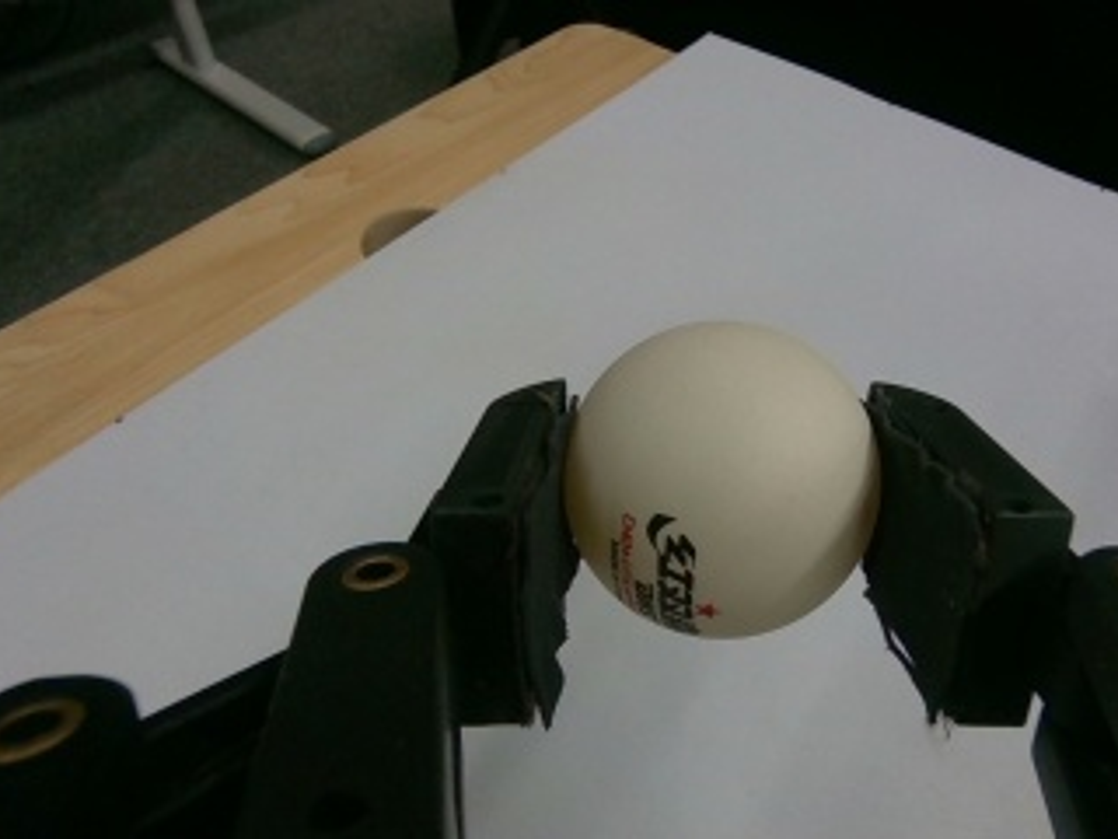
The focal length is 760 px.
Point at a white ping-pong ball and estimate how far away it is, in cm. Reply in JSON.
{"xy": [756, 494], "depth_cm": 7.8}
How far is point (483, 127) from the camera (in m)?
0.433
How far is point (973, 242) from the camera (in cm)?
37.4
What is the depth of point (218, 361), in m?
0.282
